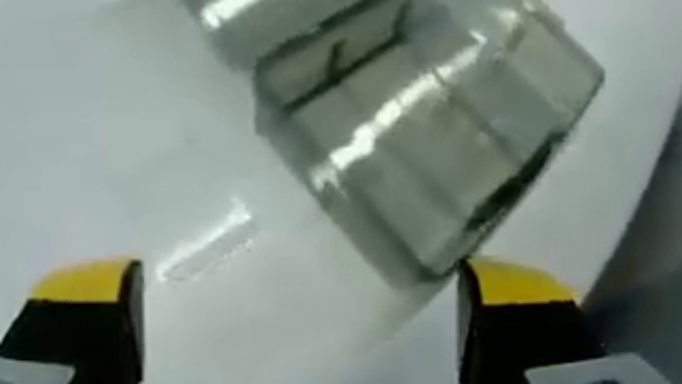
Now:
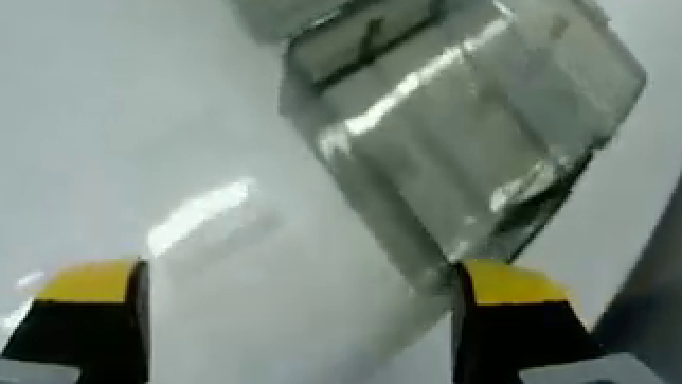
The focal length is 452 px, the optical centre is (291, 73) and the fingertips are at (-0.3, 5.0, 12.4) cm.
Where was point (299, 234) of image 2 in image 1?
[280, 244]
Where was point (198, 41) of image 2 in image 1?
[178, 75]
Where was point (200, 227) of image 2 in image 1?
[184, 245]
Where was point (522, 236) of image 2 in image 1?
[482, 230]
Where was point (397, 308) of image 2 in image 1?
[377, 309]
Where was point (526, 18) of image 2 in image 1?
[486, 31]
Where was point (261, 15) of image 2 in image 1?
[236, 47]
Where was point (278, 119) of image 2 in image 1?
[255, 140]
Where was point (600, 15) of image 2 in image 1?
[555, 20]
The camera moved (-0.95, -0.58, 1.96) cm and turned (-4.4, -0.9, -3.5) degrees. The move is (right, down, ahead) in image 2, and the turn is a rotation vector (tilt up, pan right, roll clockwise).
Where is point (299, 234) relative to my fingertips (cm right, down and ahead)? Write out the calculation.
Match in image 1: (280, 244)
Lens distortion: small
Without the rotation = (280, 244) rotated by (4.4, 0.9, 3.5) degrees = (278, 205)
Disparity in y = 205 - 234 = -29 px
Pixels from centre = 205 - 73 = 132 px
Depth = (focal length * move down - pixels from centre * move ahead) / disparity = (452 * (-0.58) - 132 * 1.96) / (-29) = (-262.16 - 258.72) / (-29) = -520.88 / (-29) = 18.0 cm
Right of the camera ≈ 0.3 cm
Down from the camera ≈ 6.7 cm
From the fingertips = (right, down, depth) - fingertips = (0.3, 6.7, 18.0) - (-0.3, 5.0, 12.4) = (0.6, 1.7, 5.6) cm
Would closing now pinch that exact spot? no
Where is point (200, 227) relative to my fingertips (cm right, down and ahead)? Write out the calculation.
Match in image 1: (184, 245)
Lens distortion: too large to triangulate
Estimated depth ≈ 17.7 cm
Right of the camera ≈ -3.8 cm
Down from the camera ≈ 6.4 cm
From the fingertips = (right, down, depth) - fingertips = (-3.8, 6.4, 17.7) - (-0.3, 5.0, 12.4) = (-3.5, 1.4, 5.3) cm
Would closing now pinch that exact spot? no
